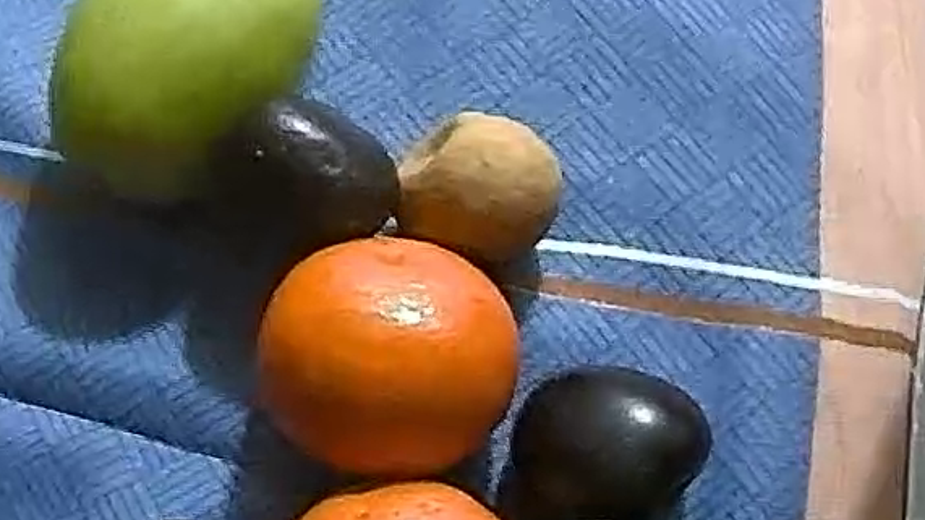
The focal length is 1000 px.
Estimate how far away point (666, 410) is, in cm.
13.7
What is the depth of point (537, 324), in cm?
15.9
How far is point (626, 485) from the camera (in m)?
0.134
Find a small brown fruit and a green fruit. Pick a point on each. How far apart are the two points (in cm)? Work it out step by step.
Small brown fruit: pixel (475, 185), depth ~ 14.7 cm
Green fruit: pixel (196, 17), depth ~ 14.5 cm
Offset in the image plane ~ 4.9 cm
Depth offset = 14.7 - 14.5 = 0.2 cm
Straight-line distance = sqrt(offset in the image plane**2 + depth offset**2) = sqrt(4.9**2 + 0.2**2) = 4.9 cm
